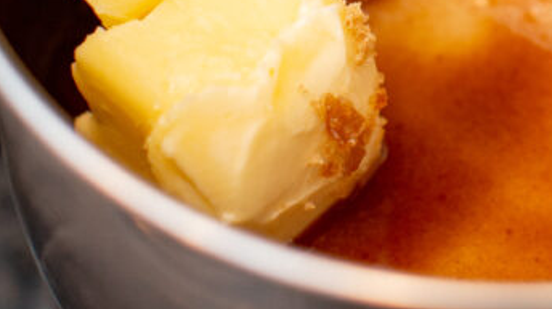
1. I'd like the distance from the camera to the saucepan rim at (498, 292).
Close to 0.259 m.
2. So how far away from us is the yellow butter chunk at (243, 87) in this picture?
That's 0.307 m.
3. Work out how far pixel (389, 298) is from the camera's viewpoint.
That's 0.261 m.
4. Given 0.8 m, is pixel (313, 141) nearer the camera than that? Answer yes or no.
yes
5. Distance of pixel (268, 114) relative to the yellow butter chunk at (243, 87)?
That's roughly 0.005 m.
6. What's farther from the viewpoint: pixel (268, 114) or pixel (514, 58)?
pixel (514, 58)
7. Between pixel (514, 58) and the saucepan rim at (498, 292), how far is it?
Approximately 0.108 m.
